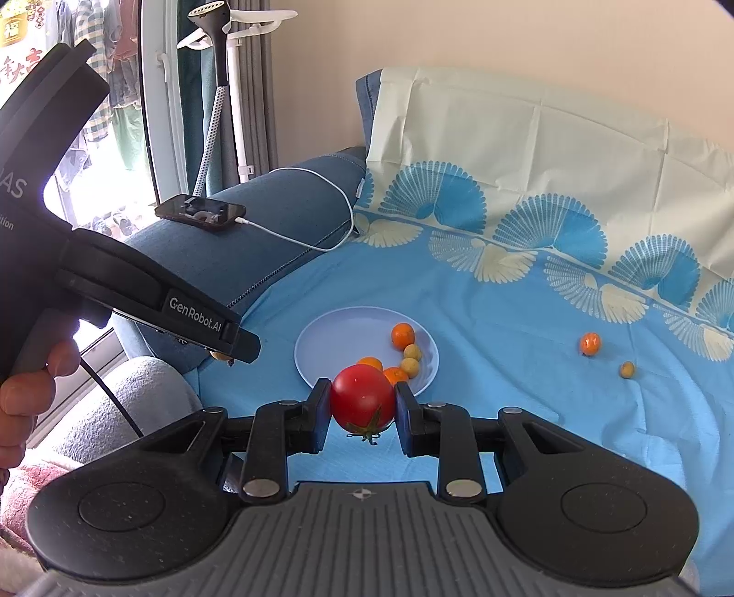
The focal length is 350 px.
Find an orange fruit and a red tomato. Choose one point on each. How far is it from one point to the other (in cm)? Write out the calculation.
Orange fruit: at (403, 334), depth ≈ 47.6 cm
Red tomato: at (363, 397), depth ≈ 12.5 cm
Difference across the image ≈ 5.5 cm
Depth difference = 47.6 - 12.5 = 35.1 cm
Straight-line distance = √(difference across the image² + depth difference²) = √(5.5² + 35.1²) = 35.5 cm
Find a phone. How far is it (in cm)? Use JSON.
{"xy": [210, 214], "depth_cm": 48.0}
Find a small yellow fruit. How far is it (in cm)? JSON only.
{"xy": [408, 365], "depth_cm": 44.1}
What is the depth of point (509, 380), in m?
0.442
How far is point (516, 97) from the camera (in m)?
0.591
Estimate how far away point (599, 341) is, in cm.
45.7
